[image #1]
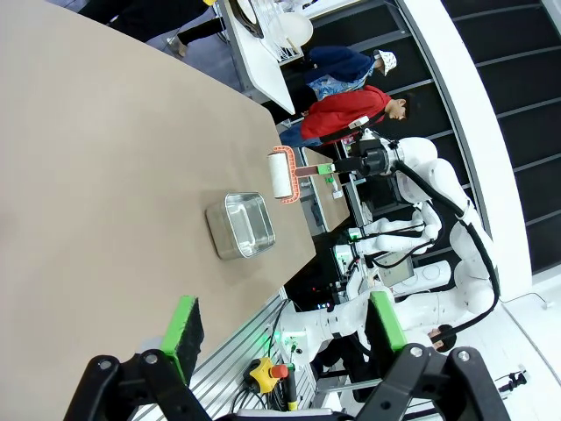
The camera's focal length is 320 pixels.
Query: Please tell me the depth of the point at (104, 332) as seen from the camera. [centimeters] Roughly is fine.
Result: 32 cm.
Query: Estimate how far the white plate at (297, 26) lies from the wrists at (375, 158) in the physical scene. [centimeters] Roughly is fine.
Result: 140 cm.
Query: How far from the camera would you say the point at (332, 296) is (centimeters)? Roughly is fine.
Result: 207 cm.
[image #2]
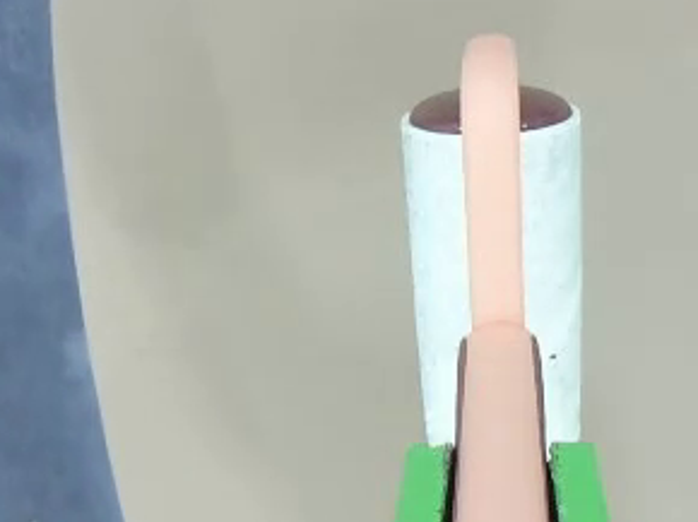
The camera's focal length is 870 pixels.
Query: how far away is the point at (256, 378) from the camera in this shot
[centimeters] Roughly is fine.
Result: 40 cm.
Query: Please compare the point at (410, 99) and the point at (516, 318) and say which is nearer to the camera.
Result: The point at (516, 318).
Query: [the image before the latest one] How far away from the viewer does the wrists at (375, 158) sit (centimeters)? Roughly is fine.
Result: 73 cm.
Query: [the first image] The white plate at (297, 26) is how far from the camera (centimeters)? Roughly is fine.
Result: 169 cm.
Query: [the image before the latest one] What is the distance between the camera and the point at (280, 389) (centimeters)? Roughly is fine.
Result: 89 cm.
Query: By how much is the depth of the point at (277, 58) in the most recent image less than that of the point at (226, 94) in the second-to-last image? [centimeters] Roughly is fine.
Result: 49 cm.
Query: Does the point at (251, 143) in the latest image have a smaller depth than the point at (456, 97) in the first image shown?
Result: Yes.
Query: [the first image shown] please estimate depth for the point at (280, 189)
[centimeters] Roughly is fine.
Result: 72 cm.
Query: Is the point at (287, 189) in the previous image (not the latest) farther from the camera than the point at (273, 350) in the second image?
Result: Yes.
